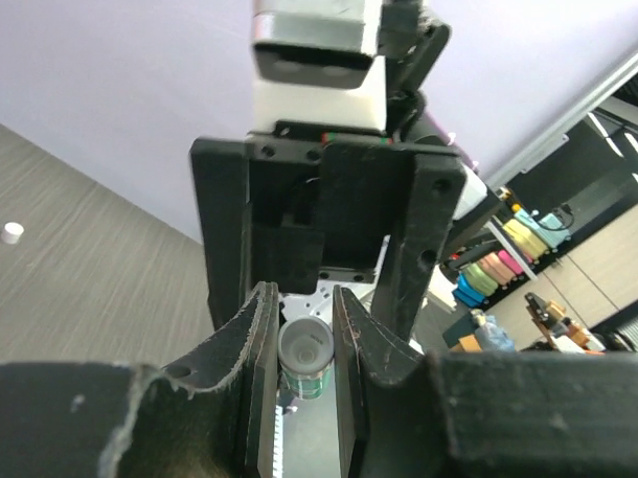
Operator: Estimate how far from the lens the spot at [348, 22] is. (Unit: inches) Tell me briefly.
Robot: The distance between the lens and the spot at [348, 22] is 5.2 inches.
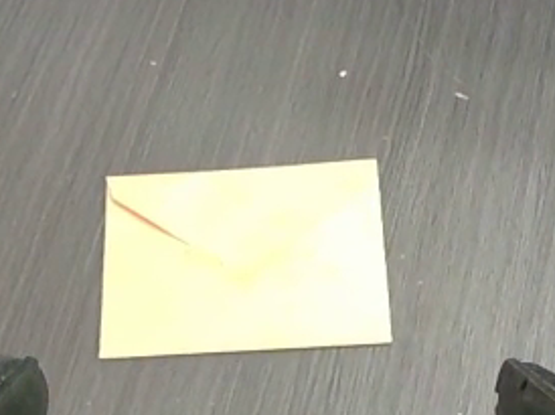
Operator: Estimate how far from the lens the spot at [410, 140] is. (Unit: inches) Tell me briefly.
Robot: The distance between the lens and the spot at [410, 140] is 18.7 inches.
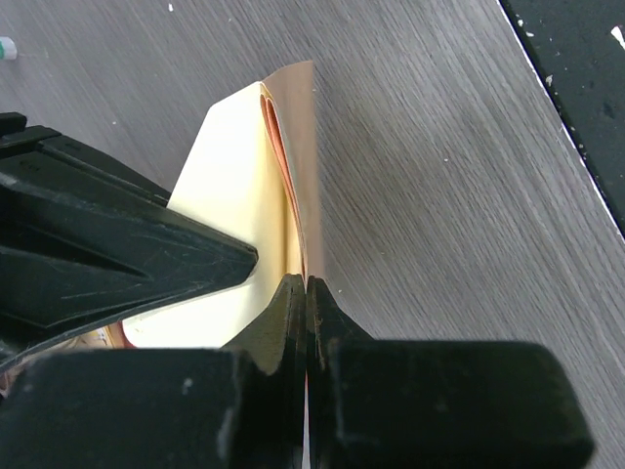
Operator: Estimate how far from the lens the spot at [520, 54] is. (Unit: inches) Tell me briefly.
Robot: The distance between the lens and the spot at [520, 54] is 7.4 inches.
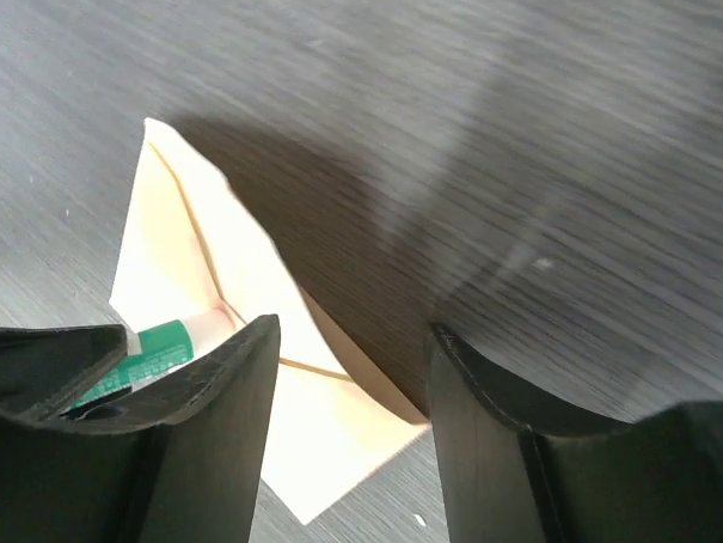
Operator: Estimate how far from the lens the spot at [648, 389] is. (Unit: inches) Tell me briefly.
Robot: The distance between the lens and the spot at [648, 389] is 4.9 inches.
